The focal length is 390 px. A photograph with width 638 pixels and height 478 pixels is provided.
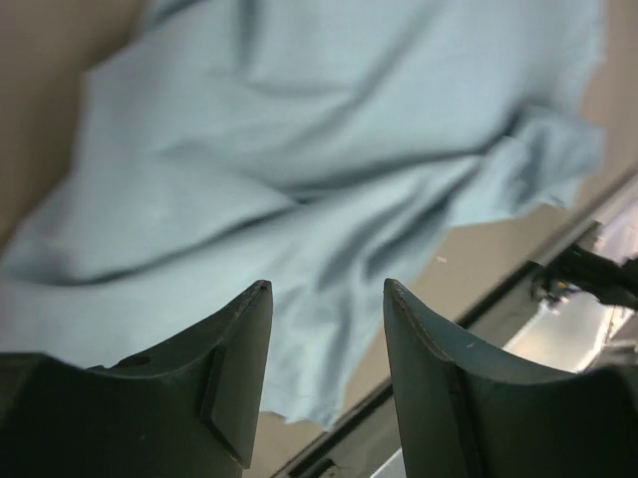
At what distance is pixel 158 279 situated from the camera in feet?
0.69

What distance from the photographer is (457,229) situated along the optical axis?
1.435 feet

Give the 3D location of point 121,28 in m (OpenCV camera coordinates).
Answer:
(-0.100, -0.104, 0.190)

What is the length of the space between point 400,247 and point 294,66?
18.3cm

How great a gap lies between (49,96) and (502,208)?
432 millimetres

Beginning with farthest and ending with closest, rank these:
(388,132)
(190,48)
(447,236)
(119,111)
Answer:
1. (447,236)
2. (388,132)
3. (190,48)
4. (119,111)

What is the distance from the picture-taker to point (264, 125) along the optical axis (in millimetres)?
250

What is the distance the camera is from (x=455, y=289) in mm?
486

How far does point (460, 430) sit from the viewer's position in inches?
2.43

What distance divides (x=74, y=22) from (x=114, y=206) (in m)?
0.09

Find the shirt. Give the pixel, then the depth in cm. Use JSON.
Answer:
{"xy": [299, 149], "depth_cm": 27.2}

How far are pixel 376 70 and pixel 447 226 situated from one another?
162 mm

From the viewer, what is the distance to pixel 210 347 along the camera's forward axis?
0.273ft

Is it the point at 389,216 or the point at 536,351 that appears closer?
the point at 389,216

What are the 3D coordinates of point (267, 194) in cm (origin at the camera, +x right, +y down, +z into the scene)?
(-3.6, -2.8, 24.6)

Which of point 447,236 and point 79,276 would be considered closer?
point 79,276

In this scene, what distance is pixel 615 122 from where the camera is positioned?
0.59 meters

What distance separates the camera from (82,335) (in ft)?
0.67
